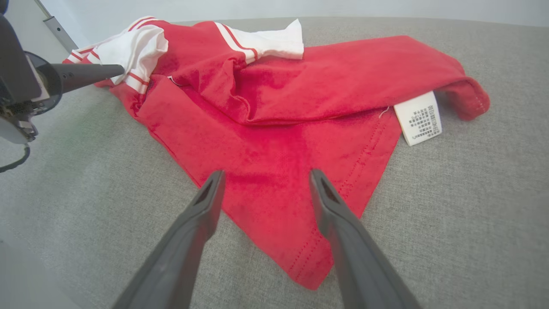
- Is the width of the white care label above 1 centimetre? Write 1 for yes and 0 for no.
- 1
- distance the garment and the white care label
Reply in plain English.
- Measured in 3D, the distance from the garment to the white care label is 10.1 centimetres.
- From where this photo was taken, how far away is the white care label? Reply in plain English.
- The white care label is at a depth of 14.5 centimetres.
